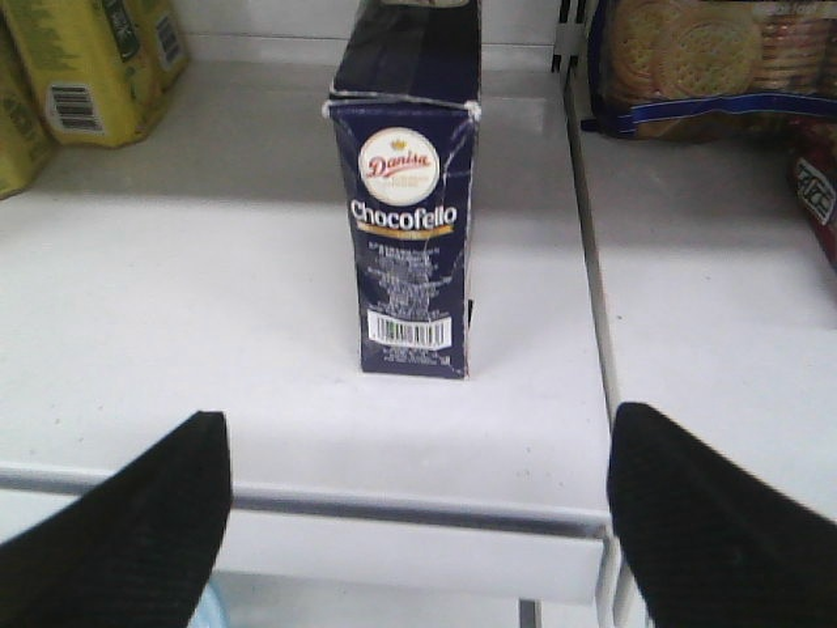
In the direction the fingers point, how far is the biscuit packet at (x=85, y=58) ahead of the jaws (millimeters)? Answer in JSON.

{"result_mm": 275}

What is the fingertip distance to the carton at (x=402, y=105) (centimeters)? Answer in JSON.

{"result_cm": 9.9}

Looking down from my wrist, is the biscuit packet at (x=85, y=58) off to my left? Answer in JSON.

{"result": true}

